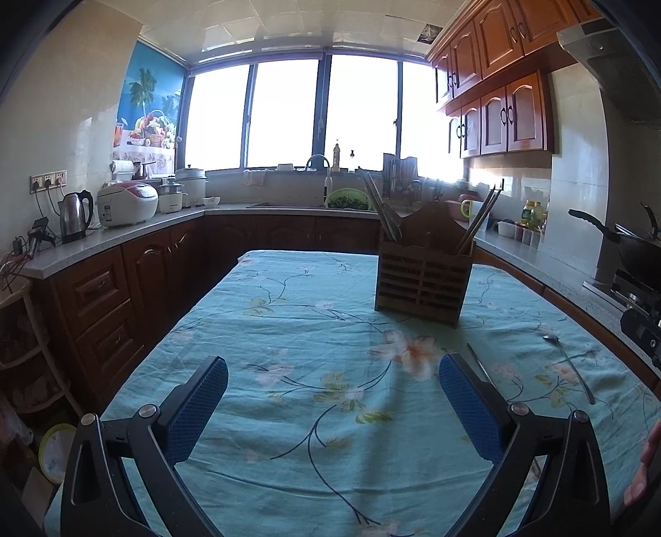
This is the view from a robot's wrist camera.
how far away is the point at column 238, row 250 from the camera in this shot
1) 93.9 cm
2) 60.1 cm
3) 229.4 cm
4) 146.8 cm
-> 4) 146.8 cm
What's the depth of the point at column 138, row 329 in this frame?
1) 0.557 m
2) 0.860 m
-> 2) 0.860 m
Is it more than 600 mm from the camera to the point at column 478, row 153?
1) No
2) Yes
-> 2) Yes
